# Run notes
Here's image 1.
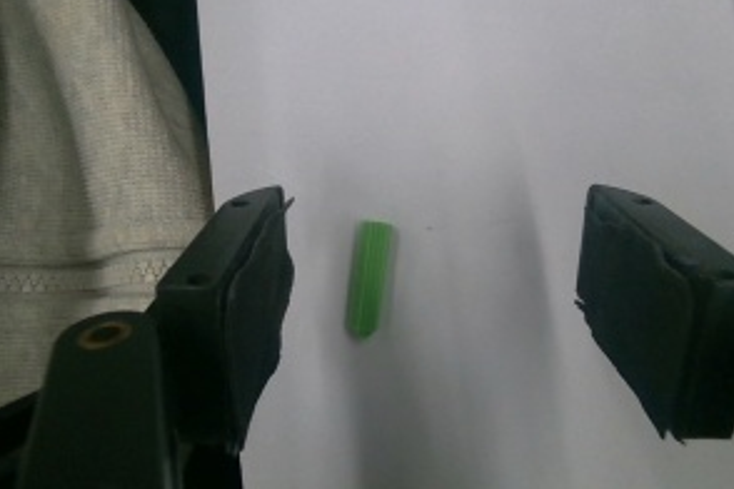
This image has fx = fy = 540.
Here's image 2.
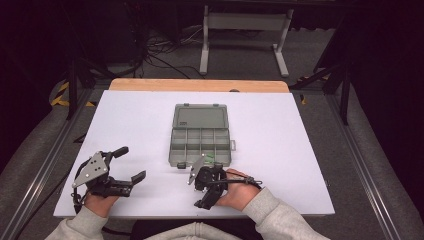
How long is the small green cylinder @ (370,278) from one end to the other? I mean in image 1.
around 1.0 inches
